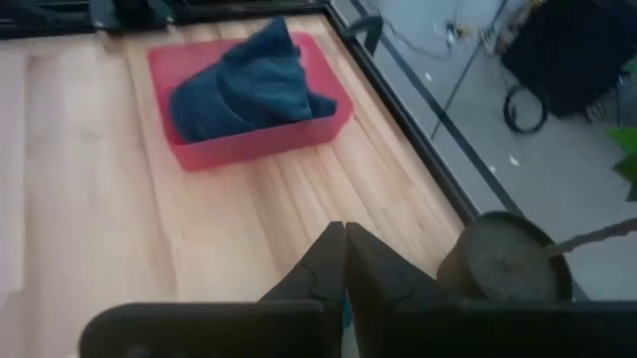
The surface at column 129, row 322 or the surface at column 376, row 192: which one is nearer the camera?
The surface at column 129, row 322

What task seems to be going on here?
It looks like a dark blue cloth is being put into or taken out of a container on the table.

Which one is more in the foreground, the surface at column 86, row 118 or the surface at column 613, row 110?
The surface at column 86, row 118

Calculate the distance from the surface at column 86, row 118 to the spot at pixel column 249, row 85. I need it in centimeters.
23.6 cm

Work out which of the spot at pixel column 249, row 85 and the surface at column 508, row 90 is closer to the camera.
The spot at pixel column 249, row 85

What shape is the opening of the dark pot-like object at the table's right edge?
Its opening looks round.

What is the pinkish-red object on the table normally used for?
It is an open container, normally used for holding or storing small items.

